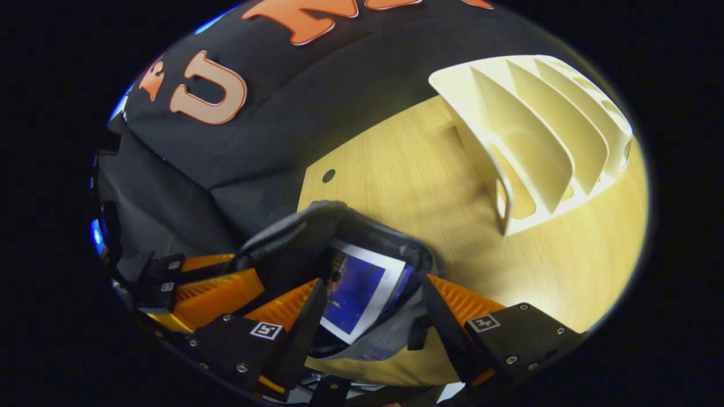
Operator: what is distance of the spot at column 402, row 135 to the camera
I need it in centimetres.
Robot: 47.5 centimetres.
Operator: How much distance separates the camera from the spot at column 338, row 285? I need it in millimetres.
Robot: 290 millimetres.
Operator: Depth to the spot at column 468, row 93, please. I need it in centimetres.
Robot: 21.7 centimetres.
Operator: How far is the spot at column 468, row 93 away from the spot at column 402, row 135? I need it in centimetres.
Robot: 26.5 centimetres.
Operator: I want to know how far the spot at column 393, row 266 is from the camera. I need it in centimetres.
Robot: 25.0 centimetres.
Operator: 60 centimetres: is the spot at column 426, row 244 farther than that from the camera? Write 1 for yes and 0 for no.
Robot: 0
